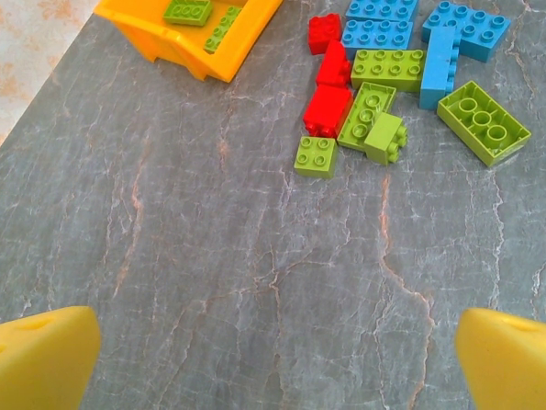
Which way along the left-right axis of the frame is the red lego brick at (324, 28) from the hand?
right
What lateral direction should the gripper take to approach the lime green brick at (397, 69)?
right
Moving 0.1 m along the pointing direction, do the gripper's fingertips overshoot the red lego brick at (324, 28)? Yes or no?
no
